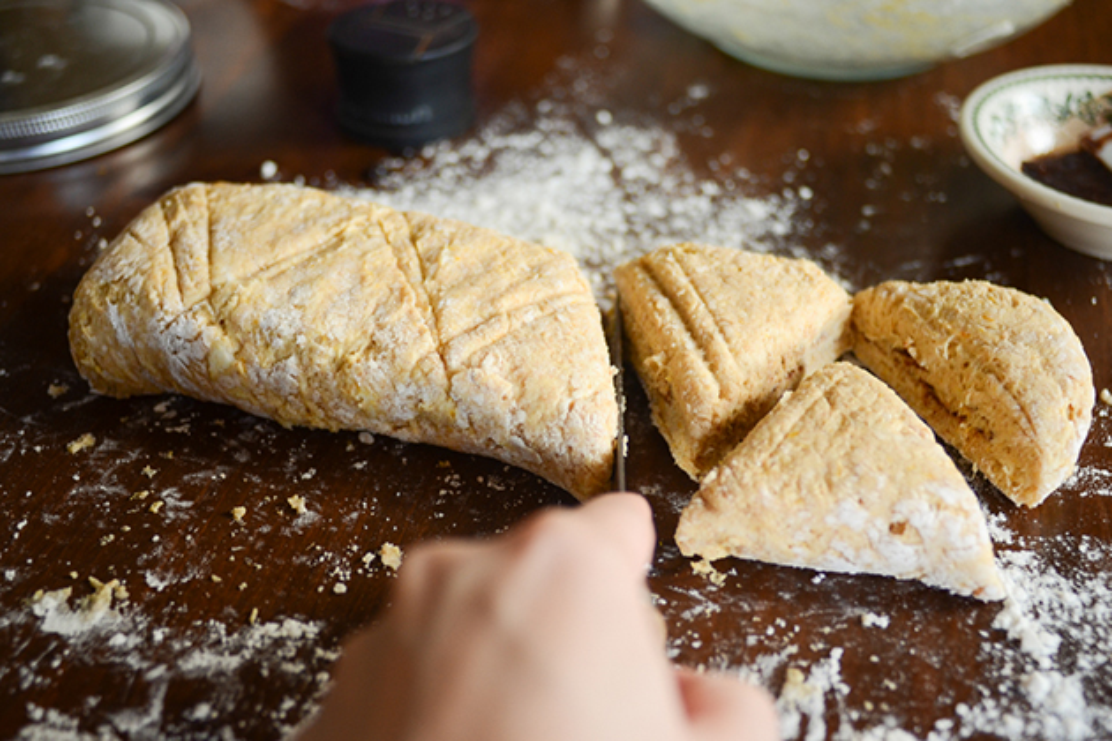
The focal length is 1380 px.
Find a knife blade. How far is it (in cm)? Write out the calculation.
Location: (618, 396)
Edge pixels: (615, 297), (620, 491)
Size in pixels = sqrt((620 - 615)**2 + (491 - 297)**2) = 194 px
Physical size ~ 6.5 cm
Depth = focal length * physical size / size in pixels = 1380 * 6.5 / 194 = 46.2 cm
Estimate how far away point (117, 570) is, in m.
0.40
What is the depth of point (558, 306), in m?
0.43
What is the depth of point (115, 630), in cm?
38.5
